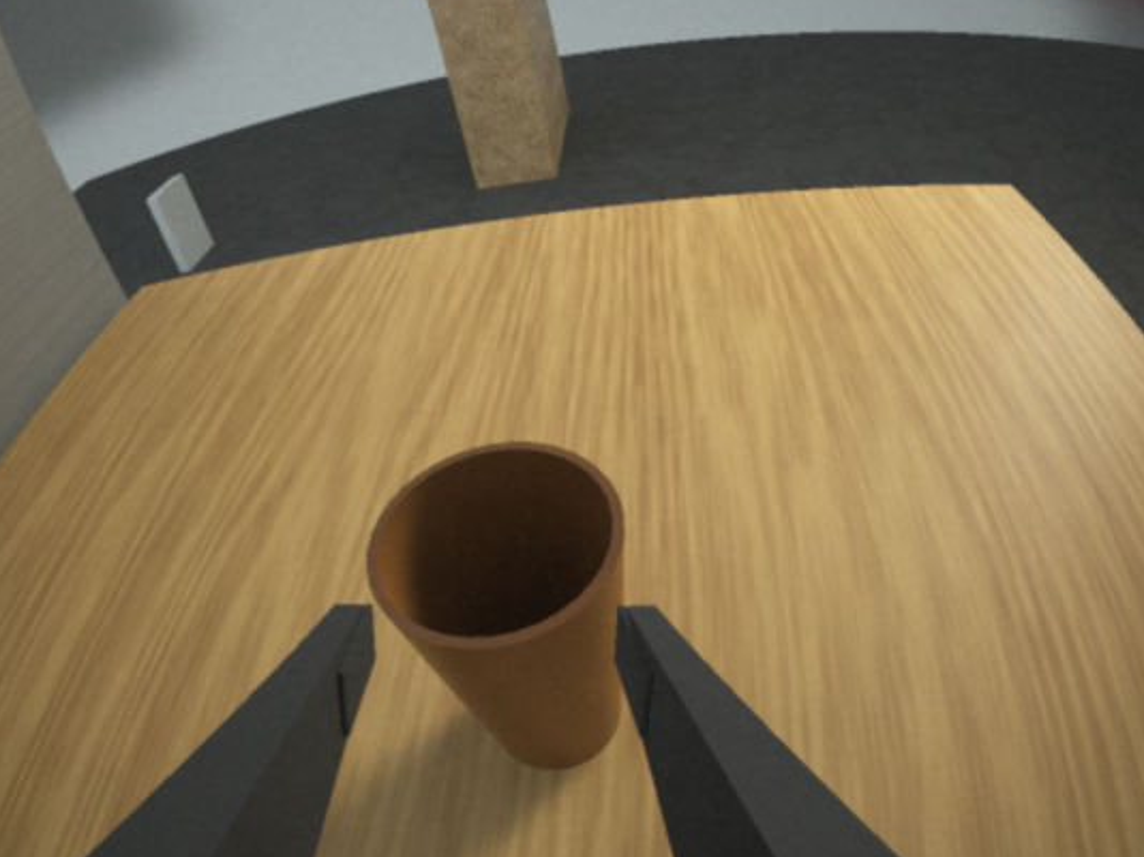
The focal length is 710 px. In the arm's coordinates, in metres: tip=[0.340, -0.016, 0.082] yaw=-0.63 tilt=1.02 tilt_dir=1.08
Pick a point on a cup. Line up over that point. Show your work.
Cup: at (508, 575)
Going straight down, the gripper lands at: (573, 808)
Offset right in the picture ≈ -0.010 m
Offset up in the picture ≈ 0.063 m
Picture right, in the arm's axes = (cos(yaw), sin(yaw)) = (cos(-0.63), sin(-0.63)) = (0.808, -0.589)
Picture up, in the arm's axes = (-sin(yaw), cos(yaw)) = (0.589, 0.808)
Move = offset right × picture right + offset up × picture up = -0.010 × (0.808, -0.589) + 0.063 × (0.589, 0.808) = (0.029, 0.057) m
Goal = tip + move = (0.340, -0.016) + (0.029, 0.057) = (0.369, 0.041) m
Length of the move = √(0.029² + 0.057²) = 0.064 m
Lined up before the move (within 0.02 m)? 0.064 ≥ 0.02, so no
